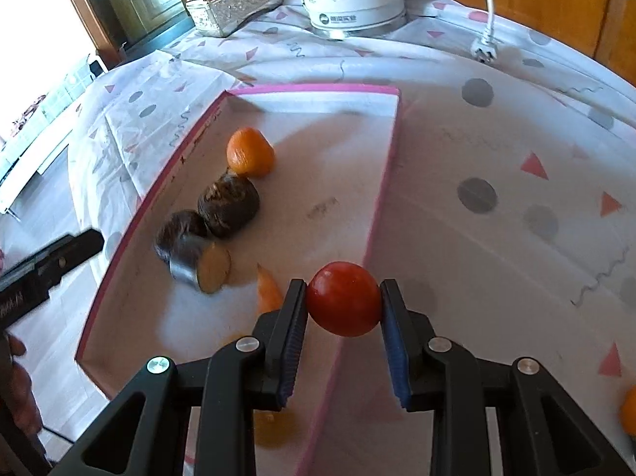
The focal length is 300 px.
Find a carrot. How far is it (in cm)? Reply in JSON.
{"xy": [268, 291], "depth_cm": 17.1}
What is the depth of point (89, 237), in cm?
14.1
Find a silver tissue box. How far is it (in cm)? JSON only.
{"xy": [235, 3], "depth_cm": 45.4}
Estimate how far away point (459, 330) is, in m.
0.156
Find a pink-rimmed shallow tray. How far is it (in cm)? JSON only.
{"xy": [309, 91], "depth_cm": 26.4}
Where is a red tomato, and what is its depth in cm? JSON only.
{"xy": [344, 298], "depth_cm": 10.7}
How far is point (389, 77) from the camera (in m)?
0.287
